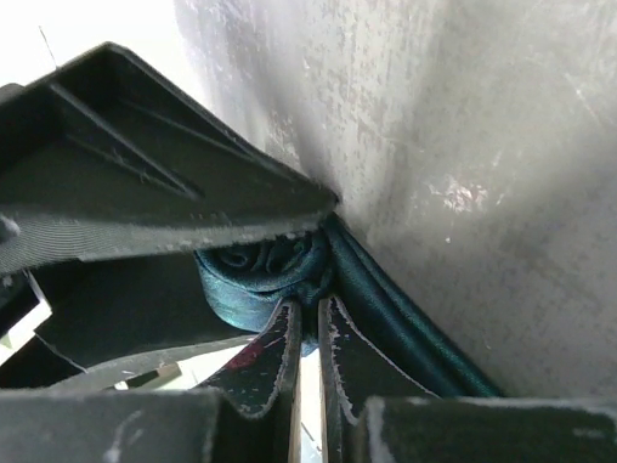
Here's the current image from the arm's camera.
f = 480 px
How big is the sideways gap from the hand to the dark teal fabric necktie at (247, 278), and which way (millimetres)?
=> Left by 18 millimetres
